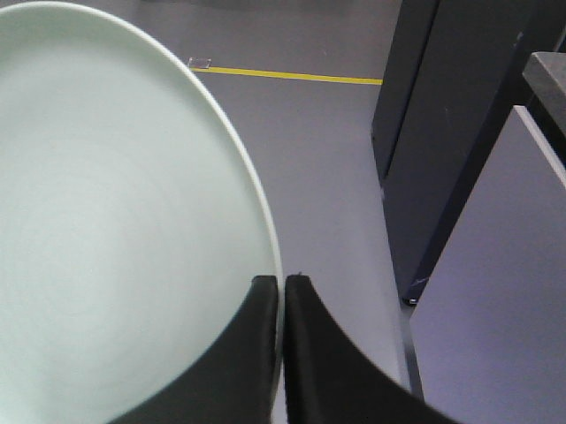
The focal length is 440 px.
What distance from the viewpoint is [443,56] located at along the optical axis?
1.060m

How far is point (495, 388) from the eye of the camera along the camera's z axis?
690 millimetres

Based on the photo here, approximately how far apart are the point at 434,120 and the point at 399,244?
1.358 ft

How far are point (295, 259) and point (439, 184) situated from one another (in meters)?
0.543

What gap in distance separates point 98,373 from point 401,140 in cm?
135.6

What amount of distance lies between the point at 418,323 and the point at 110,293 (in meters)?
1.047

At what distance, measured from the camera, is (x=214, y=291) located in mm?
146

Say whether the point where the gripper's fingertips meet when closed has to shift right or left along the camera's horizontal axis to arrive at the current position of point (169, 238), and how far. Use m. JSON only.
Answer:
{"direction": "left", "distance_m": 0.039}

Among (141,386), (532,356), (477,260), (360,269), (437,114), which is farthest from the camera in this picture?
(360,269)

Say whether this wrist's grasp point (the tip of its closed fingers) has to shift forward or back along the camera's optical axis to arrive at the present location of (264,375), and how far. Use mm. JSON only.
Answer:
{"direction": "back", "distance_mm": 48}

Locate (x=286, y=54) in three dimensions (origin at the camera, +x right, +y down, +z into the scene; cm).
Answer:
(2.9, -80.2, 245.0)

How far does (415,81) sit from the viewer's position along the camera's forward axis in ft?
4.314

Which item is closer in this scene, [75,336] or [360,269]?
[75,336]

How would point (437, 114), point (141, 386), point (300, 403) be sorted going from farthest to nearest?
1. point (437, 114)
2. point (141, 386)
3. point (300, 403)

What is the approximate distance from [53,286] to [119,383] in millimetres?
44

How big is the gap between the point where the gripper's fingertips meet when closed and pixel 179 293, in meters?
0.047

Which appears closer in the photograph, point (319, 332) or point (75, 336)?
point (319, 332)

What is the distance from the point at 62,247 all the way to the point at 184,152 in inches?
2.41

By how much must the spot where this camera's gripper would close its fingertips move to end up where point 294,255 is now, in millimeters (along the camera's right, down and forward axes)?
(39, 159, 1287)

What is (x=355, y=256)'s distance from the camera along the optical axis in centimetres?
141.7

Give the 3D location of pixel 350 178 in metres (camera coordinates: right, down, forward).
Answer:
(0.268, -0.072, 1.699)

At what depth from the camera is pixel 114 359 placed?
0.156 m

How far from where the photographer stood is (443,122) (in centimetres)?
102.6

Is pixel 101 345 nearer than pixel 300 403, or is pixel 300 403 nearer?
pixel 300 403

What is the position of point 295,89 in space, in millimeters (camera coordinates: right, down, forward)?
(70, -537, 2172)

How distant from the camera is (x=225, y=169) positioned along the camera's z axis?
0.141 metres

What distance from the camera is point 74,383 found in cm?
15.7
